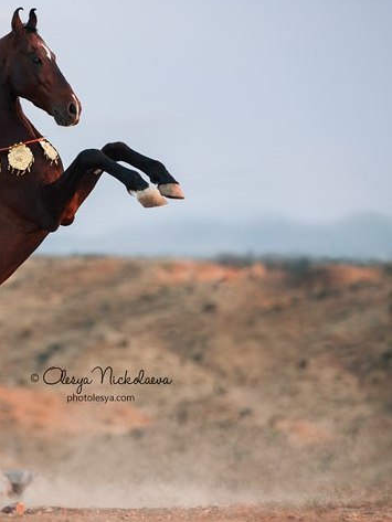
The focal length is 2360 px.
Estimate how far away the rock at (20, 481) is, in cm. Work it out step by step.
Edge pixels: (4, 474), (33, 474)
Physical span ≈ 31.3 cm
Span in pixels = 33 - 4 = 29 px
Distance from the camera = focal length * physical span / span in pixels = 2360 * 31.3 / 29 = 2547.2 cm
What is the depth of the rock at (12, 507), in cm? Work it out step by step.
Edge pixels: (0, 510), (26, 510)
Physical span ≈ 18.2 cm
Span in pixels = 26 - 0 = 26 px
Distance from the camera = focal length * physical span / span in pixels = 2360 * 18.2 / 26 = 1652.0 cm
